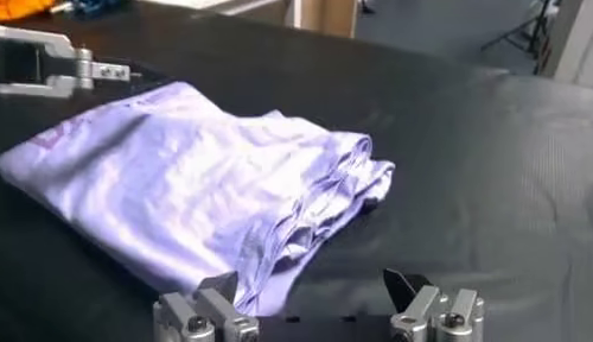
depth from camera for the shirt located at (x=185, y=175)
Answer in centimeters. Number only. 27
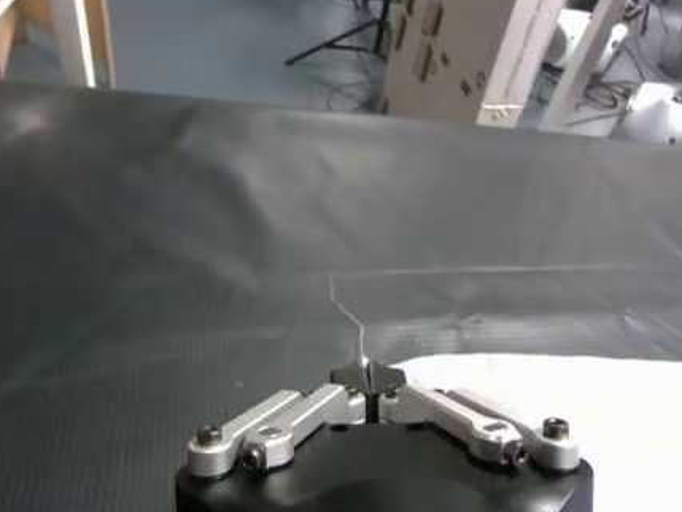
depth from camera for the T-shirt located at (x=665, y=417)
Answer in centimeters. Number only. 24
